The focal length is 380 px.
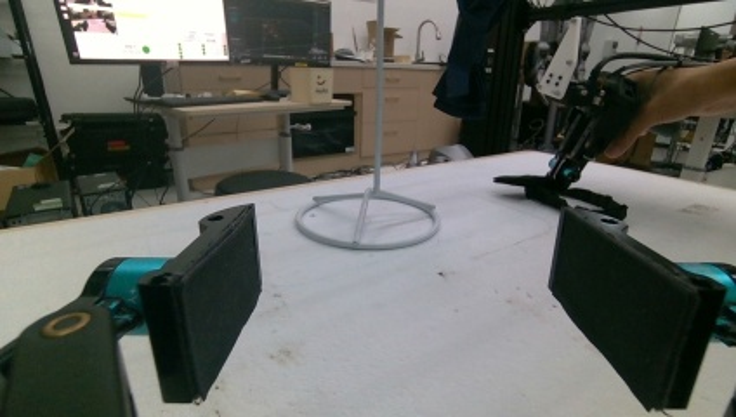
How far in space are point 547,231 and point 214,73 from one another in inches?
94.17

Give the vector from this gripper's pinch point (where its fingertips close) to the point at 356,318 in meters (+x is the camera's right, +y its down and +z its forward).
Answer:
(-0.016, 0.057, 0.106)

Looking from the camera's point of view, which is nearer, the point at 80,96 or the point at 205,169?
the point at 205,169

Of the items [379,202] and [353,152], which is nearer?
[379,202]

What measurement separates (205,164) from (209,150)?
0.227ft

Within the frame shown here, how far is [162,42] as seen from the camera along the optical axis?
1.457 m

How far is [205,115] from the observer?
4.282 ft

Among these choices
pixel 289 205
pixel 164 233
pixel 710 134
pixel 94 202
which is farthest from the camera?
pixel 710 134

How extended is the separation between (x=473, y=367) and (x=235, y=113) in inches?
53.99

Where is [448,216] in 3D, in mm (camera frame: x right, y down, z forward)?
(80, 8, 377)

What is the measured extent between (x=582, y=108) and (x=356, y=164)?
2.725 m

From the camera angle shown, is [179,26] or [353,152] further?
[353,152]

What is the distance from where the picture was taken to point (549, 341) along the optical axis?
20.3cm

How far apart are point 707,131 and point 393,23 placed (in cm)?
234.3

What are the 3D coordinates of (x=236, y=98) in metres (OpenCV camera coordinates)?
(-0.538, -0.450, 1.537)

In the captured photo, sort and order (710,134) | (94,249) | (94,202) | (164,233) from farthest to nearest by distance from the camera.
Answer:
1. (710,134)
2. (94,202)
3. (164,233)
4. (94,249)

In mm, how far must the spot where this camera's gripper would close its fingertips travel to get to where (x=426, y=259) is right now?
183

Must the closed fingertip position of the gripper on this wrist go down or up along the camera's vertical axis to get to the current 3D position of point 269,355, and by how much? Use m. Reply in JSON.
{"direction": "down", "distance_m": 0.067}

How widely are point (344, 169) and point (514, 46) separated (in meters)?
1.820

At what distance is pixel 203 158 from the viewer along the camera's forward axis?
179.8 cm

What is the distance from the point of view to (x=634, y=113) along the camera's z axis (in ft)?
1.303

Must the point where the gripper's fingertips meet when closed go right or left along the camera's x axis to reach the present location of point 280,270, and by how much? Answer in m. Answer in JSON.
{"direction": "left", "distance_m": 0.073}

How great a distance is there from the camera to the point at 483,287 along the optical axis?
0.830ft

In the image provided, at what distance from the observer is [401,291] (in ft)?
0.813

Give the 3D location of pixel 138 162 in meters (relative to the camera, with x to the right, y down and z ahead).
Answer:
(-1.479, -0.294, 2.403)

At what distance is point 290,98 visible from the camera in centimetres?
168.9

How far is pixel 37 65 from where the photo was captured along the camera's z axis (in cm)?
222.0
